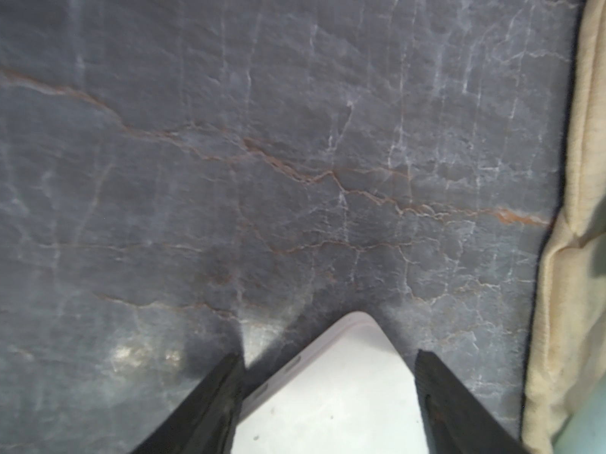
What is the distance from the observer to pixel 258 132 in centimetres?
8.5

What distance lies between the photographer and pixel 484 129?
0.098m

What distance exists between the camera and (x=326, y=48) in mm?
83

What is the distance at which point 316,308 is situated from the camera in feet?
0.333

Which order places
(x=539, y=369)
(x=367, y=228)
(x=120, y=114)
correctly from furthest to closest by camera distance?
(x=539, y=369)
(x=367, y=228)
(x=120, y=114)

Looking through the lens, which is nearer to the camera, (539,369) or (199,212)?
(199,212)

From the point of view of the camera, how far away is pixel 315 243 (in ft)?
0.314

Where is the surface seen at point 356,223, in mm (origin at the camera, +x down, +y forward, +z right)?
(-1, 97, 21)

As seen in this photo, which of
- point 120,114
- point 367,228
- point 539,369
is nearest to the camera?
point 120,114

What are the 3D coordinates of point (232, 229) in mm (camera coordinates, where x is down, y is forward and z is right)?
(1, 90, -23)

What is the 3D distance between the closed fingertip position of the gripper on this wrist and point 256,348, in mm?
27

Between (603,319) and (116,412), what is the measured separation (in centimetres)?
23.2

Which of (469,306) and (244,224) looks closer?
(244,224)

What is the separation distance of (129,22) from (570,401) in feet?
0.832

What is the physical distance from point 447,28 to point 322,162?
6.5 cm

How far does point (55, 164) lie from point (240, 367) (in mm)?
83

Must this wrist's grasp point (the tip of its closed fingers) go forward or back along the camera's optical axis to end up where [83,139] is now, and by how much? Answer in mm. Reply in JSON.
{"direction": "back", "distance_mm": 18}

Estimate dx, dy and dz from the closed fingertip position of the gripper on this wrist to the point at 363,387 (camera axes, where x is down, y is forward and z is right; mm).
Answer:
(11, 6, 16)

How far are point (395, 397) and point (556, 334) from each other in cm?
8.9

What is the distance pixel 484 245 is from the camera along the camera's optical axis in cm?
11.0

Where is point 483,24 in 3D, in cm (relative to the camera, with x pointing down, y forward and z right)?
(-7.2, 9.0, 6.8)

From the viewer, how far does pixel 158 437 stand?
0.211ft

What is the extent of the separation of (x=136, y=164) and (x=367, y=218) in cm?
7.8

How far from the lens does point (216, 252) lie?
0.297 ft

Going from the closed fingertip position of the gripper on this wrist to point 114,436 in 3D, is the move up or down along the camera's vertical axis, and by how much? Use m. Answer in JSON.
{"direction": "down", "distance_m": 0.020}

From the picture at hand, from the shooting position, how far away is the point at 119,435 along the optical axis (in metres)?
0.097
